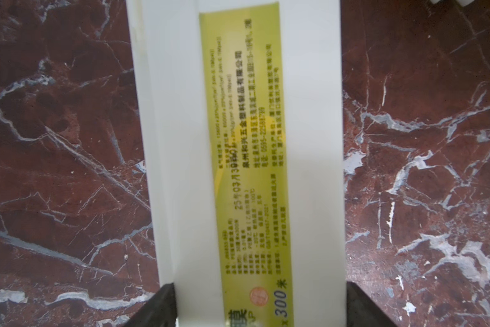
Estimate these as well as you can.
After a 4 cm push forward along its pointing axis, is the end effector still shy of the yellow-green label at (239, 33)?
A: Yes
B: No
B: No
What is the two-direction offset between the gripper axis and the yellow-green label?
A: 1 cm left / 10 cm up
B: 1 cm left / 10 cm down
A: 1 cm left / 10 cm up
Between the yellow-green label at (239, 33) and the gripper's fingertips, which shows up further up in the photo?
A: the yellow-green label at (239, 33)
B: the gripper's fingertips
A: the yellow-green label at (239, 33)
